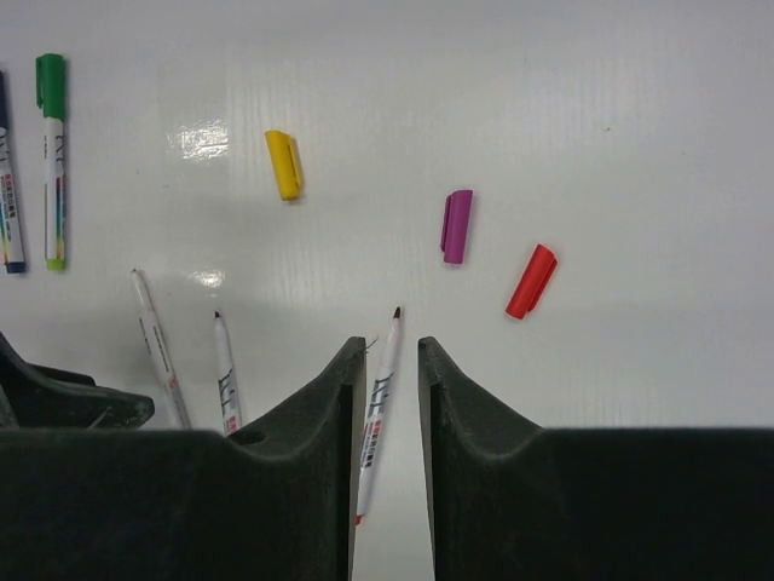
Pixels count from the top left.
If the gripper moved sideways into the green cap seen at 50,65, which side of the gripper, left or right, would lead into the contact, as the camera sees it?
Left.
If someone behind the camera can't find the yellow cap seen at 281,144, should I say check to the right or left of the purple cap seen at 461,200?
Left.
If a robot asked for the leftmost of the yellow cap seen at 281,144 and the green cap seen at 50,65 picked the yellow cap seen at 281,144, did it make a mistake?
Yes.
